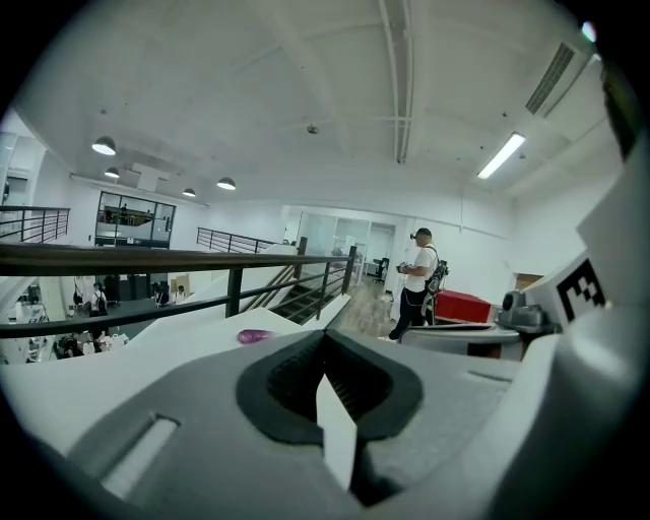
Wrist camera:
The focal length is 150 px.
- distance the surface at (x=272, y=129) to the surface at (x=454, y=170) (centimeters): 437
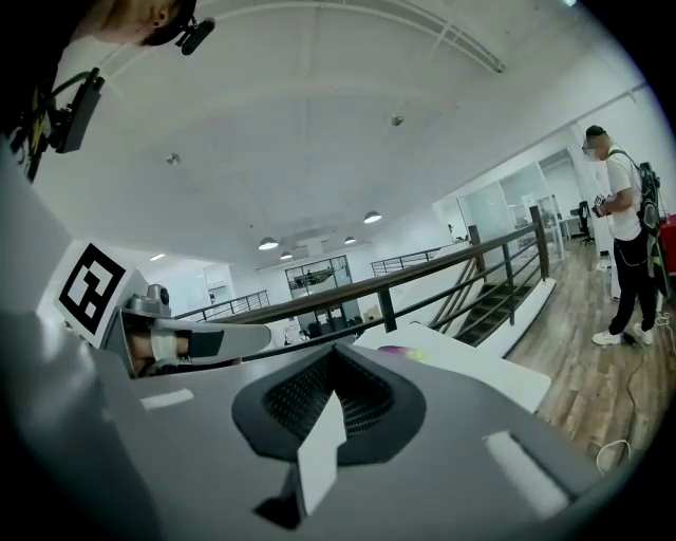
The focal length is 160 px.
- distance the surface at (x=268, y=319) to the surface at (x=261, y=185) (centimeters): 373
